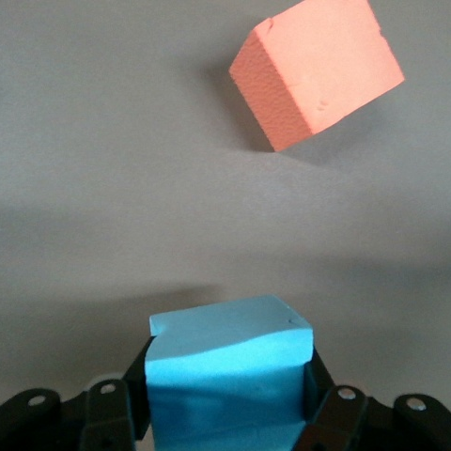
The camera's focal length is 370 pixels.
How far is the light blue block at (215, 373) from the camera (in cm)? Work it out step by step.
Actual size ≈ 5.6 cm
Edges: (146, 373), (303, 373)
Size in the image = 303 - 146 = 157 px
Depth = focal length * actual size / size in the image = 370 * 5.6 / 157 = 13.2 cm
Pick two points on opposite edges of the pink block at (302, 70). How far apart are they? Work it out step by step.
Actual size ≈ 8.0 cm
Edges: (247, 101), (379, 28)
Size in the image = sqrt((379 - 247)^2 + (101 - 28)^2) = 151 px
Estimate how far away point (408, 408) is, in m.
0.103
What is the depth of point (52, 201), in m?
0.205
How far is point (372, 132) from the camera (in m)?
0.252
